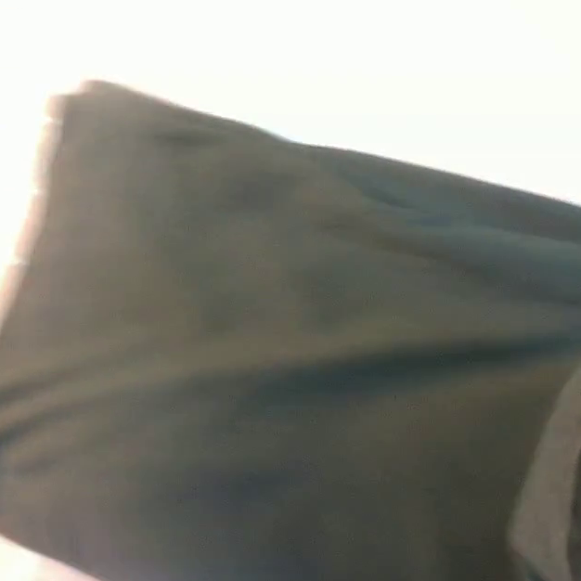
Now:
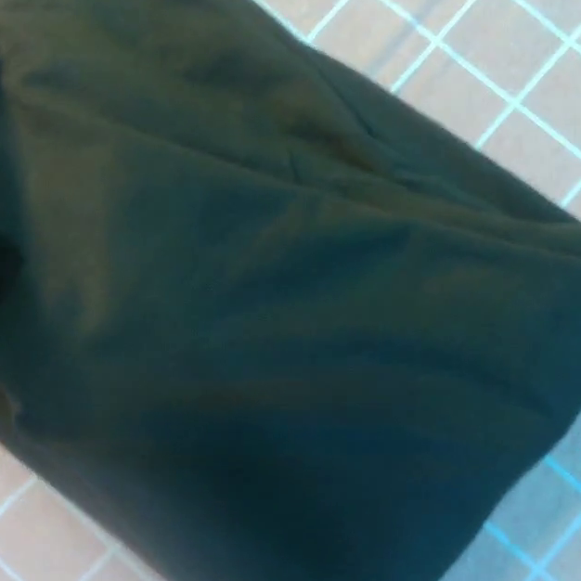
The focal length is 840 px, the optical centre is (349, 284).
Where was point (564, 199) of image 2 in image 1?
[555, 197]
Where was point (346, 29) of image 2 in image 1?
[302, 119]
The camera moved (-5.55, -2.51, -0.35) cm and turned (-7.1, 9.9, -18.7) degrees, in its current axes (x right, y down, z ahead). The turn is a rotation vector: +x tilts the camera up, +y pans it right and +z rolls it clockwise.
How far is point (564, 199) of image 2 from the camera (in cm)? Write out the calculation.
Match in image 1: (555, 197)
Lens distortion: small
With the camera's turn undone = (555, 197) rotated by (7.1, -9.9, 18.7) degrees = (444, 143)
Parallax in x = 444 - 564 = -120 px
Pixels from centre = 444 - 349 = 95 px
Depth = (focal length × move right - pixels from centre × move ahead) / parallax = (840 × (-5.55) - 95 × (-0.35)) / (-120) = (-4662 - (-33.25)) / (-120) = -4628.75 / (-120) = 38.6 cm
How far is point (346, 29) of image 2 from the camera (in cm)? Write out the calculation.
Match in image 1: (302, 119)
Lens distortion: small
With the camera's turn undone = (302, 119) rotated by (7.1, -9.9, 18.7) degrees = (229, -26)
Parallax in x = 229 - 346 = -117 px
Pixels from centre = 229 - 349 = -120 px
Depth = (focal length × move right - pixels from centre × move ahead) / parallax = (840 × (-5.55) - (-120) × (-0.35)) / (-117) = (-4662 - 42) / (-117) = -4704 / (-117) = 40.2 cm
